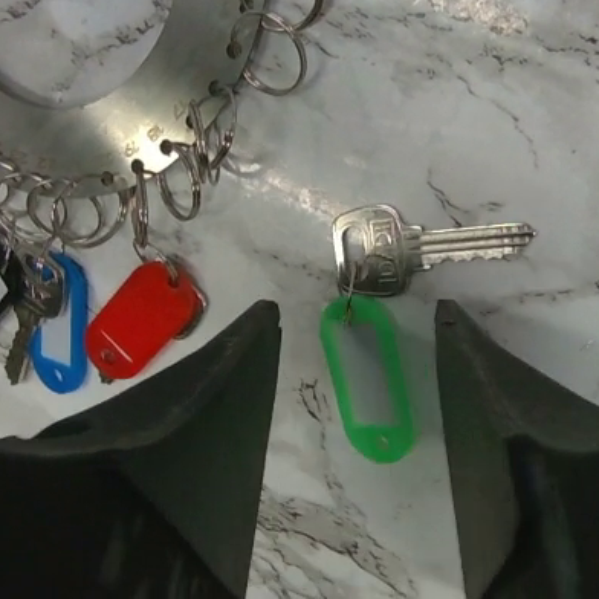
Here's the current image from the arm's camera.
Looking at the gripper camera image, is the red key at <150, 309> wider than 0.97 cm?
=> yes
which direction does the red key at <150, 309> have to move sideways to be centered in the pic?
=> right
